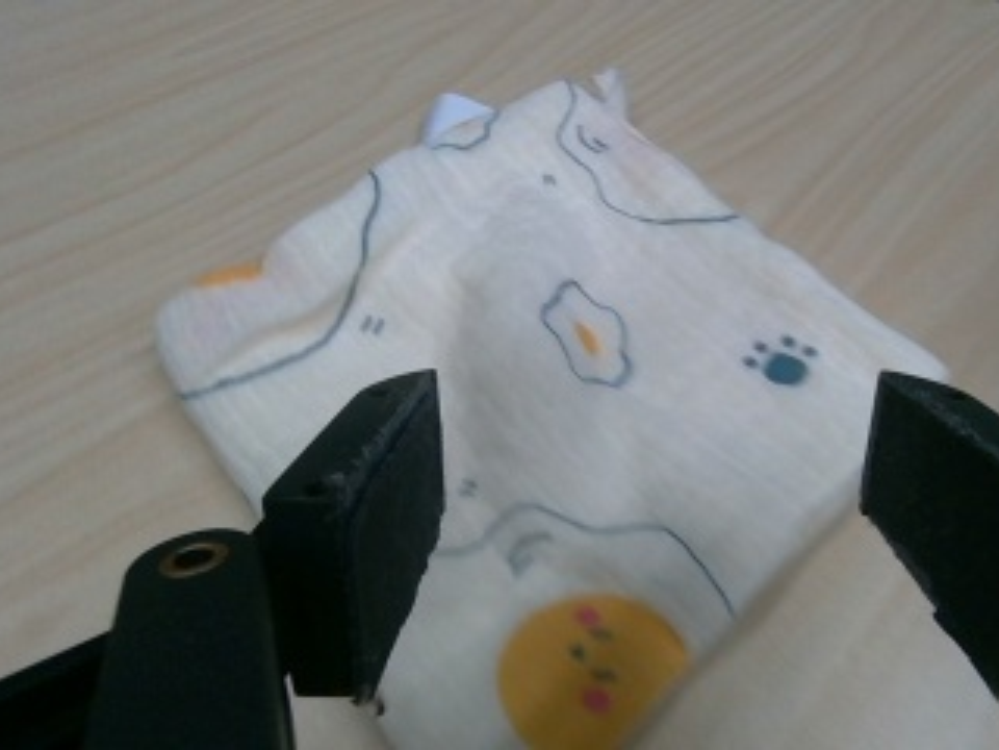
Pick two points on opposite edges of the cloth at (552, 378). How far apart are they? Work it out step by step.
Real span ≈ 14.5 cm
Endpoints: (404, 151), (720, 635)
Apparent span = √((720 - 404)² + (635 - 151)²) = 578 px
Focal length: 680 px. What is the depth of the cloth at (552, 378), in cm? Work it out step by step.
Distance from the camera = focal length · real span / apparent span = 680 · 14.5 / 578 = 17.1 cm
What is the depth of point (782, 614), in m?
0.150
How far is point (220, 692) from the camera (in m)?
0.049
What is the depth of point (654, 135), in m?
0.241
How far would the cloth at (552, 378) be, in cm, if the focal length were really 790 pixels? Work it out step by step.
Distance from the camera = focal length · real span / apparent span = 790 · 14.5 / 578 = 19.8 cm
